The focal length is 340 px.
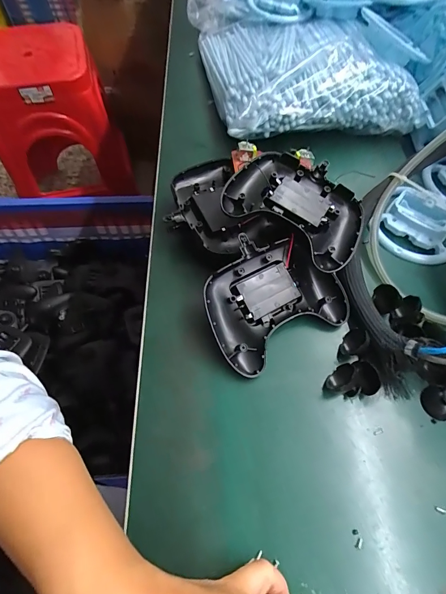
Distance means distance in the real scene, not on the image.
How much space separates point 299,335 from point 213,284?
89 mm

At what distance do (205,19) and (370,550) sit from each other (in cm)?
71.1

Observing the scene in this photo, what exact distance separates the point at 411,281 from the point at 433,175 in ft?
0.54

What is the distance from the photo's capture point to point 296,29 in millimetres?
499

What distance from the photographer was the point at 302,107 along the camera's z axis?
0.38 meters

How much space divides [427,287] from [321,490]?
0.721 ft

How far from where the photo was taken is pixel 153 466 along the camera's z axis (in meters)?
0.24

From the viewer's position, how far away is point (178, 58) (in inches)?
21.64

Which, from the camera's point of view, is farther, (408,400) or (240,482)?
(408,400)

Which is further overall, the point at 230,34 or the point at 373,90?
the point at 230,34

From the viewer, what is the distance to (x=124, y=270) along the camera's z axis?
0.86 metres

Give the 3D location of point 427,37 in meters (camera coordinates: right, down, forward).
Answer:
(0.267, -0.339, 0.440)

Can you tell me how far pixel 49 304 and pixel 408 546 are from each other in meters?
0.74

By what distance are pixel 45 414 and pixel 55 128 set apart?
1.16m

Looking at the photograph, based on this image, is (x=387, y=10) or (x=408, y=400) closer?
(x=408, y=400)

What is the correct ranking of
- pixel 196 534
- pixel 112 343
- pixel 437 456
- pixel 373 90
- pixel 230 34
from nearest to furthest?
pixel 196 534 → pixel 437 456 → pixel 373 90 → pixel 230 34 → pixel 112 343

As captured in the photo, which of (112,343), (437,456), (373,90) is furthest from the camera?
(112,343)

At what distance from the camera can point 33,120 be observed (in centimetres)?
107.3

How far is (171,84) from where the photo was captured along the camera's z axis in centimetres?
53.7

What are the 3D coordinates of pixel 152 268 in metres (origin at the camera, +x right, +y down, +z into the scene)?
(-0.068, -0.028, 0.327)

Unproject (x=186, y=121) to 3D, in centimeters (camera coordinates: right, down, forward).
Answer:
(-6.4, -31.0, 59.4)

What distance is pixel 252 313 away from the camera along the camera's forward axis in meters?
0.28

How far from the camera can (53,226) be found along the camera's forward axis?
91.5cm
